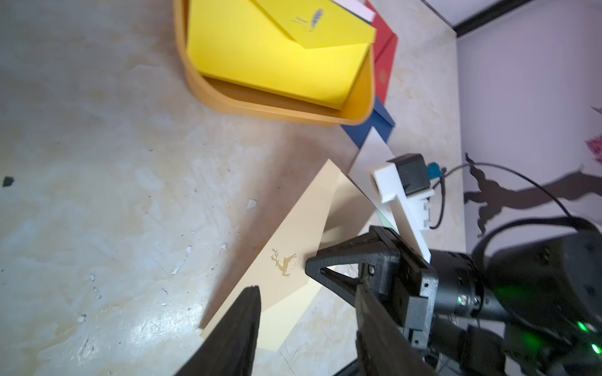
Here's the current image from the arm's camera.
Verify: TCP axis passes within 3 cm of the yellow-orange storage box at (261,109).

no

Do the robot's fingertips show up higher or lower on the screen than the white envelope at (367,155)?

lower

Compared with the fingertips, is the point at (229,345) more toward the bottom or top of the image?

bottom

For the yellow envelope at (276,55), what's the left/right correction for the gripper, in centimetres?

left by 3 cm

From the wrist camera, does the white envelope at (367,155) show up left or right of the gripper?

right

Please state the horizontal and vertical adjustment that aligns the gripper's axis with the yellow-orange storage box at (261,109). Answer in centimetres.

left by 4 cm, up by 5 cm

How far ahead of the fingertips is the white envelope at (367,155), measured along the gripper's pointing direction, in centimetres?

31 cm

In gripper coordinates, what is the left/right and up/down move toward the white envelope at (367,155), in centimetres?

right by 12 cm, down by 5 cm

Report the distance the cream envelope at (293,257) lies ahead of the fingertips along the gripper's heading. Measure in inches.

4 in

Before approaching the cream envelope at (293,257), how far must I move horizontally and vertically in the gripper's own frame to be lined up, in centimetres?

left by 1 cm, down by 8 cm

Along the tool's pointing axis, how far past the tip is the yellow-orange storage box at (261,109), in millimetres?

148 mm

